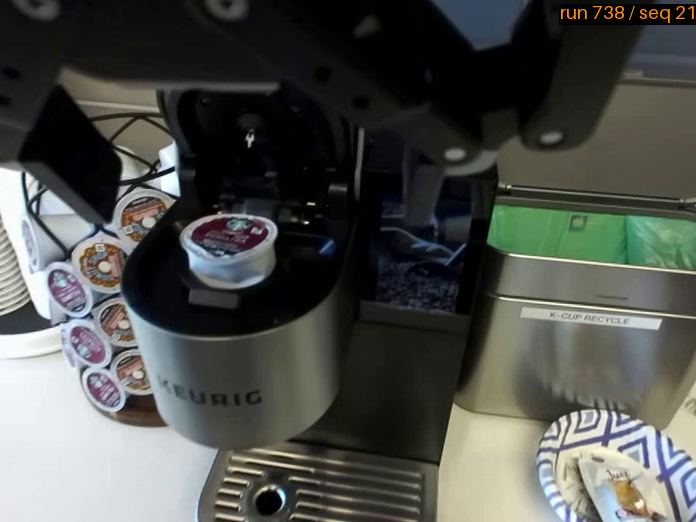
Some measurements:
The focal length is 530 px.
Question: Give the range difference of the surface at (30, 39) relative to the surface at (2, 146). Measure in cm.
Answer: About -3.9 centimetres.

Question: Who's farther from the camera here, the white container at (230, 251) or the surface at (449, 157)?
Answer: The white container at (230, 251).

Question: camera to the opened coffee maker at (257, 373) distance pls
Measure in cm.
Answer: About 26.9 centimetres.

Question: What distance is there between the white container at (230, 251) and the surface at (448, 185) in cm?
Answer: About 13.3 centimetres.

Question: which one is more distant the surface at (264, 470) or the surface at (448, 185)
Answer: The surface at (264, 470).

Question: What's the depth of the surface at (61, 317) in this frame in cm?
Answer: About 50.7 centimetres.

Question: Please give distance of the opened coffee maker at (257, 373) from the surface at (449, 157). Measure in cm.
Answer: About 18.5 centimetres.

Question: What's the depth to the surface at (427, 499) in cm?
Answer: About 45.5 centimetres.

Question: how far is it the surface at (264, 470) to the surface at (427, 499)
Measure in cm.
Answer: About 14.6 centimetres.

